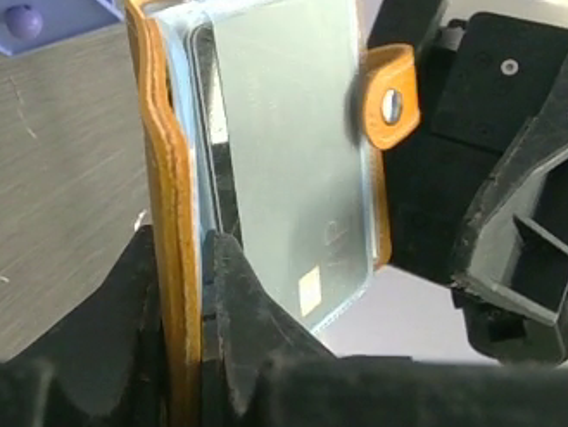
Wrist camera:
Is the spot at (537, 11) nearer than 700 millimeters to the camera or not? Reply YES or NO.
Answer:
YES.
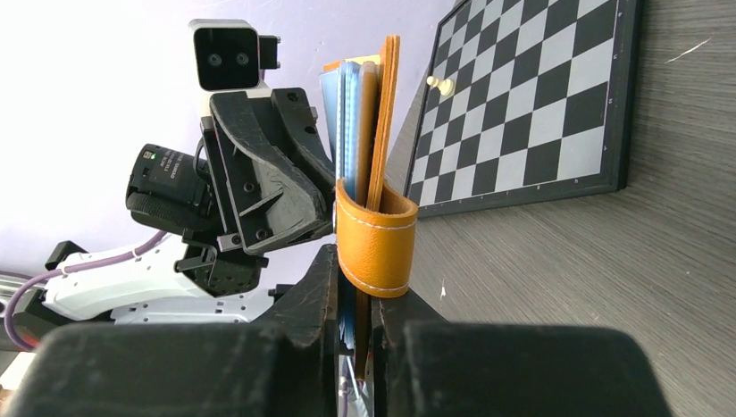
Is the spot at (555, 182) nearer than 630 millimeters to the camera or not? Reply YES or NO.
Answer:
YES.
